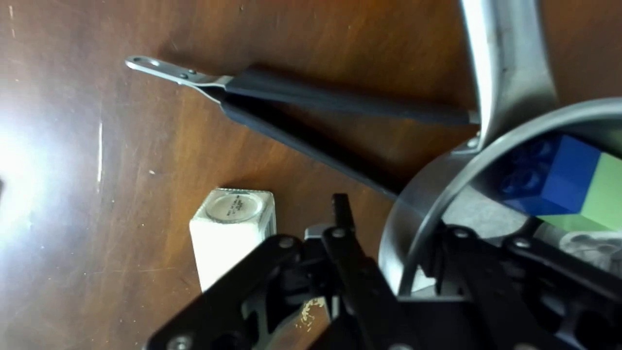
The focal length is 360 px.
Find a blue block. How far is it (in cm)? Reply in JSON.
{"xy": [569, 175], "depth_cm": 16.6}
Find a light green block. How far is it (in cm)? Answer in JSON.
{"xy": [608, 194], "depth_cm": 16.4}
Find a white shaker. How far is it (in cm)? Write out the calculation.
Position in the image: (233, 238)
Edge pixels: (194, 252), (268, 191)
Span in pixels = √((268 − 194)² + (252 − 191)²) = 96 px
Real span ≈ 5.6 cm
Depth = focal length × real span ÷ span in pixels = 360 × 5.6 ÷ 96 = 21.0 cm
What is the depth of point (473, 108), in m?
0.19
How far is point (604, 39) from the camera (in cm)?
16.8
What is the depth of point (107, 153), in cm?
22.8
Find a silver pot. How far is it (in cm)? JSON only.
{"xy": [413, 209], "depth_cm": 15.4}
